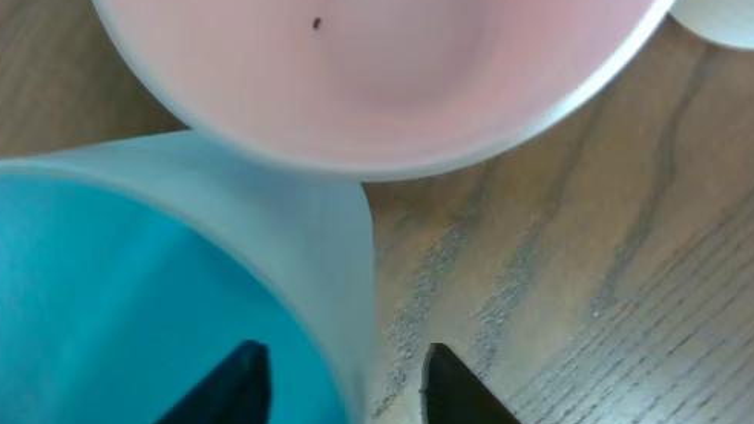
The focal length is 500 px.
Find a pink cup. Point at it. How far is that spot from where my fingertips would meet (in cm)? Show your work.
Where the fingertips would meet: at (339, 385), depth ≈ 9.5 cm
Pink cup: at (370, 52), depth ≈ 14.0 cm
Forward = object depth - fingertip depth = 14.0 - 9.5 = 4.5 cm
Right of the fingertips ≈ 0.9 cm
Down from the fingertips ≈ -7.7 cm
Distance = √(forward² + right² + down²) = √(4.5² + 0.9² + (-7.7)²) = 9.0 cm
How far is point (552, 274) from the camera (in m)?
0.139
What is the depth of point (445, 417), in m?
0.075
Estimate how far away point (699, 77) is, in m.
0.129
